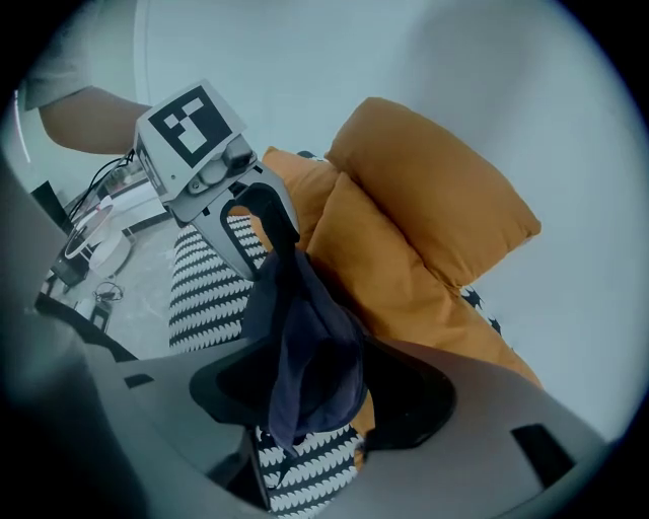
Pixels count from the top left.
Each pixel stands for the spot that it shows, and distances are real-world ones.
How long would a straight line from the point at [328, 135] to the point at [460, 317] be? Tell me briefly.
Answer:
Around 60.1 centimeters.
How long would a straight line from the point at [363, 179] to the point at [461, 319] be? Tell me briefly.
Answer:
Around 22.1 centimeters.
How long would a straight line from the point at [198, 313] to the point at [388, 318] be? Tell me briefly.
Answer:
Around 49.6 centimeters.
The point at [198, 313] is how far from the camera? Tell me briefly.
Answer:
Roughly 36.5 centimeters.
